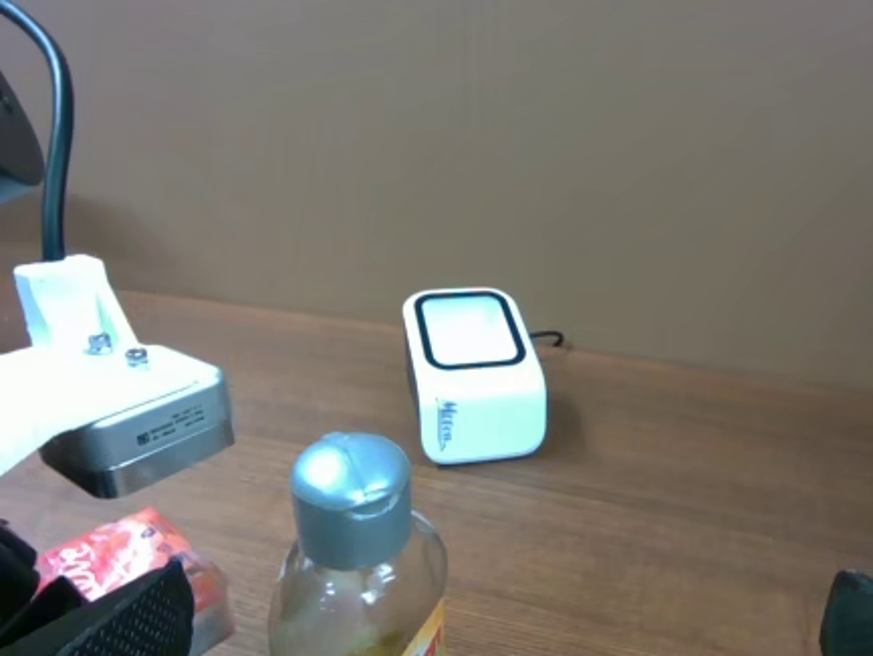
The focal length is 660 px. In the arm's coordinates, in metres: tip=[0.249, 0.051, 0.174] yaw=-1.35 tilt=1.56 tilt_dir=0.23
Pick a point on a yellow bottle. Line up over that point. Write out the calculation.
Yellow bottle: pixel (355, 608)
Going straight down, the gripper lands: below the picture
Error right in the picture: about -0.038 m
Error up in the picture: about 0.058 m
Picture right, in the arm's axes = (cos(yaw), sin(yaw)) = (cos(-1.35), sin(-1.35)) = (0.219, -0.976)
Picture up, in the arm's axes = (-sin(yaw), cos(yaw)) = (0.976, 0.219)
Move = error right * picture right + error up * picture up = -0.038 * (0.219, -0.976) + 0.058 * (0.976, 0.219) = (0.048, 0.050) m
Target = tip + move = (0.249, 0.051) + (0.048, 0.050) = (0.297, 0.101) m
Distance to move = sqrt(0.048^2 + 0.050^2) = 0.069 m
Lined up already (within 0.02 m)? 0.069 >= 0.02, so no
